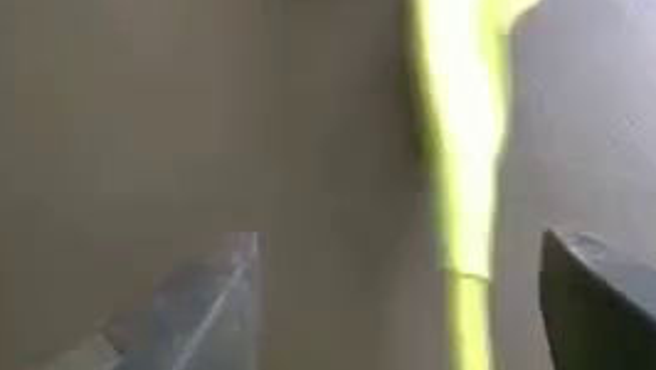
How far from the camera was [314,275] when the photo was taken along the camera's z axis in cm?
13.2

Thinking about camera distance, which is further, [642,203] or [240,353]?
[642,203]

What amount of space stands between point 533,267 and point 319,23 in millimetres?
62

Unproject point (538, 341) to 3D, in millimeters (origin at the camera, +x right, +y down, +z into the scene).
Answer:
(34, 25, 129)

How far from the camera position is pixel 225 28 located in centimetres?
15.5

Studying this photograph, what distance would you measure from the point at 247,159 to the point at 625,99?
73mm

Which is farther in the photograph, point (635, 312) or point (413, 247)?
point (413, 247)

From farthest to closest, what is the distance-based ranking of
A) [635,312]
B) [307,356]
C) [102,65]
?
[102,65], [307,356], [635,312]

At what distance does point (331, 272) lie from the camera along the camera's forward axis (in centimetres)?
13.2

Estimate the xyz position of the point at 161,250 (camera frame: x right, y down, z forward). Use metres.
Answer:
(-0.027, 0.010, 0.132)

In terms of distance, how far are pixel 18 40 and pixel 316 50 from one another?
57mm

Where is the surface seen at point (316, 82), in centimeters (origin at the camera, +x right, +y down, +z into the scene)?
(-0.2, -1.9, 15.0)

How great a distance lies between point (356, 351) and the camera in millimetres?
126

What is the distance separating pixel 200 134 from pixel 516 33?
6.7cm

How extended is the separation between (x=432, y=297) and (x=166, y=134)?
0.054m

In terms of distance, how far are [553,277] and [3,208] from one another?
89 mm

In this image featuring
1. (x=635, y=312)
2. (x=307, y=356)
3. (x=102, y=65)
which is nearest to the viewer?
(x=635, y=312)

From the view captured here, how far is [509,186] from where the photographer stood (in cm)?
14.2

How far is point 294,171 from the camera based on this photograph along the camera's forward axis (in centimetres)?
14.1

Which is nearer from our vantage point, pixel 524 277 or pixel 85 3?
pixel 524 277

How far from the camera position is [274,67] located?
0.151 metres

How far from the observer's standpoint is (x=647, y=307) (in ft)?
0.261

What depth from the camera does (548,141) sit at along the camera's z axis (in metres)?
0.147
